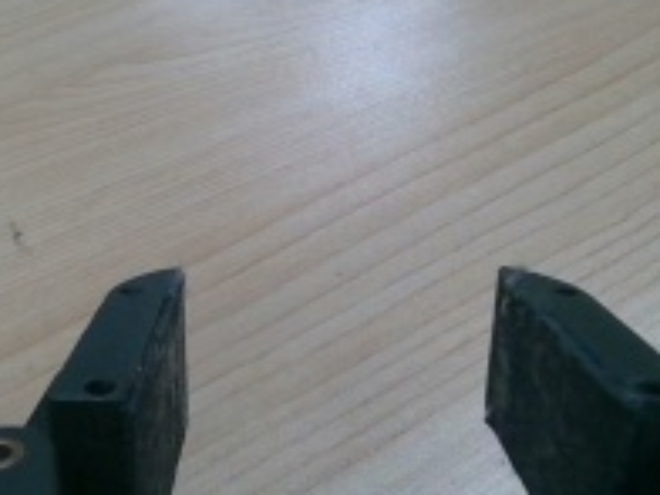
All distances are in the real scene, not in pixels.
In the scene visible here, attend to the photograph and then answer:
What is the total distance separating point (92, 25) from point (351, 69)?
0.358 ft

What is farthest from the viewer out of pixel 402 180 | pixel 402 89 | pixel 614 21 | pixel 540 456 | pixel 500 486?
pixel 614 21

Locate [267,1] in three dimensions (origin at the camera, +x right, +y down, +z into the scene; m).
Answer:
(-0.025, -0.097, 0.294)

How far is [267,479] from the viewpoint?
0.160 m

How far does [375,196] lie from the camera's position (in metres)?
0.219

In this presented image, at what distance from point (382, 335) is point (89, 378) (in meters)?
0.119

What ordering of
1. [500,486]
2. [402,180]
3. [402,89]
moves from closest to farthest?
[500,486] < [402,180] < [402,89]

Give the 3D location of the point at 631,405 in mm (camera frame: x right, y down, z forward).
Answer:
(29, 15, 72)

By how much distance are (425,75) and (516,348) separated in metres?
0.177

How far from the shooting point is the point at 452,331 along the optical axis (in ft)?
0.610

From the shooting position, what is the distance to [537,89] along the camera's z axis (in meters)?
0.250

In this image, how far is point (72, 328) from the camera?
189 millimetres

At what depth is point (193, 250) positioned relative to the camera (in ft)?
0.680

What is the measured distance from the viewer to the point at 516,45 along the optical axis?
267 mm

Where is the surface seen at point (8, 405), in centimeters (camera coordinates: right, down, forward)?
(-8.0, 3.9, 17.4)

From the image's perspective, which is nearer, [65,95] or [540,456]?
[540,456]

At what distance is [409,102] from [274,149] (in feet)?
0.159

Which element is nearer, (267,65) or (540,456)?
(540,456)

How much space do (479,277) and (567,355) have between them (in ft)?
0.375

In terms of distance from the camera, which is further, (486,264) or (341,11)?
(341,11)

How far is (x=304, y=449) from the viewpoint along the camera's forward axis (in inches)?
6.50

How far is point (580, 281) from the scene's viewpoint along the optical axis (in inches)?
7.71

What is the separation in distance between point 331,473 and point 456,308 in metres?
0.055
